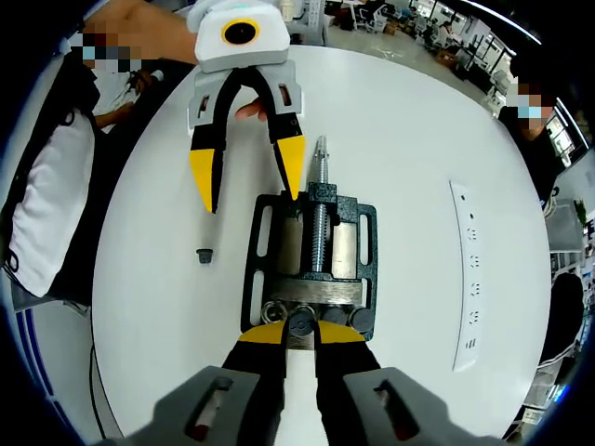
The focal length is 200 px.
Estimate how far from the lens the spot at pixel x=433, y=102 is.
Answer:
approx. 12.5 in
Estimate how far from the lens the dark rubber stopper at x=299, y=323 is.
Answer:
approx. 4.9 in
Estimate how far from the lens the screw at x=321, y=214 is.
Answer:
approx. 7.1 in
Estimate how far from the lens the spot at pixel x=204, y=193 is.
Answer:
approx. 5.2 in
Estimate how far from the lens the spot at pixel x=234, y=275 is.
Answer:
approx. 7.8 in
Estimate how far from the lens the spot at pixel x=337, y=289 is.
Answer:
approx. 6.2 in
